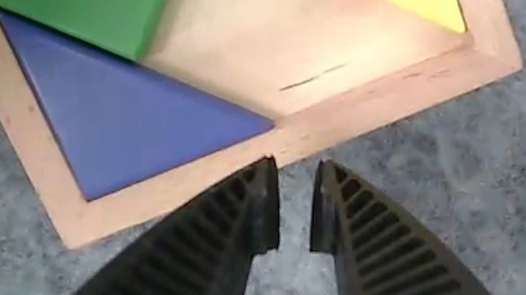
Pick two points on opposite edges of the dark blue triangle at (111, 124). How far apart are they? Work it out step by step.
Real size ~ 3.4 cm
Opposite edges: (83, 193), (136, 65)
Apparent size = sqrt((136 - 83)**2 + (193 - 65)**2) = 139 px
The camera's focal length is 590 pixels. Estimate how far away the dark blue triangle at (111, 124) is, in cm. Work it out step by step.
Depth = focal length * real size / apparent size = 590 * 3.4 / 139 = 14.4 cm
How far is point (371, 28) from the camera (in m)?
0.149
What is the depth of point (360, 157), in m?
0.157
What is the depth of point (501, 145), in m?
0.159
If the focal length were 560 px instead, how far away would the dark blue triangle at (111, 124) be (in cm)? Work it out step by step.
Depth = focal length * real size / apparent size = 560 * 3.4 / 139 = 13.7 cm
